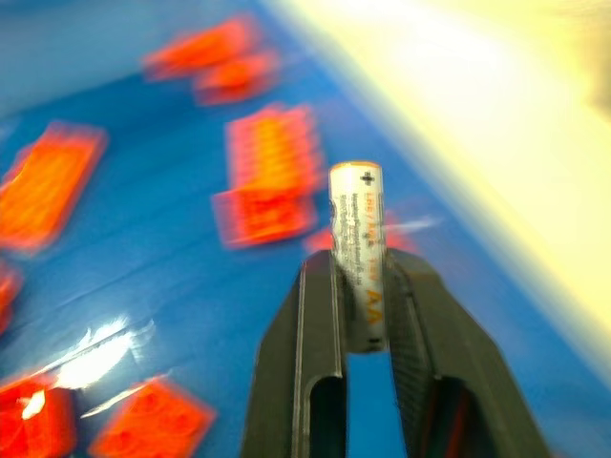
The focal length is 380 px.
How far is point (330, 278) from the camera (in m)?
0.078
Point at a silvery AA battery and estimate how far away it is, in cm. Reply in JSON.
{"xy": [355, 181], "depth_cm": 9.6}
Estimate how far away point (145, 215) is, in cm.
20.1
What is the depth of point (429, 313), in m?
0.067
